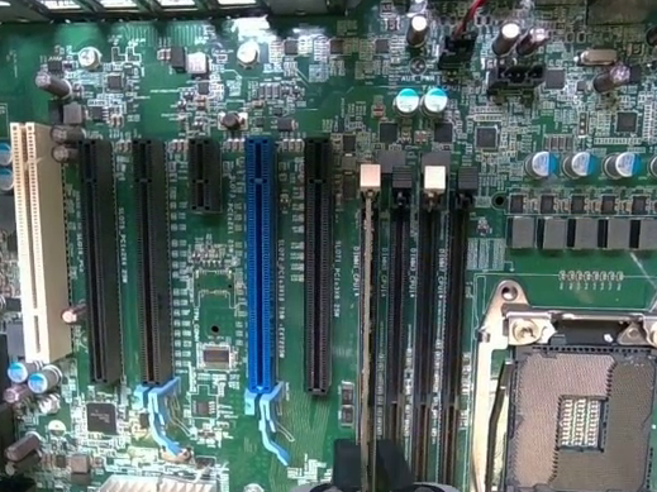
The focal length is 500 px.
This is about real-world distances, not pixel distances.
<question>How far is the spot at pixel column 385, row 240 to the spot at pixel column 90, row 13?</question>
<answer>roughly 13.1 cm</answer>
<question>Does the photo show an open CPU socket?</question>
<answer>yep</answer>
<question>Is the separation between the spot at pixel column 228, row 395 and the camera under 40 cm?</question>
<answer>yep</answer>
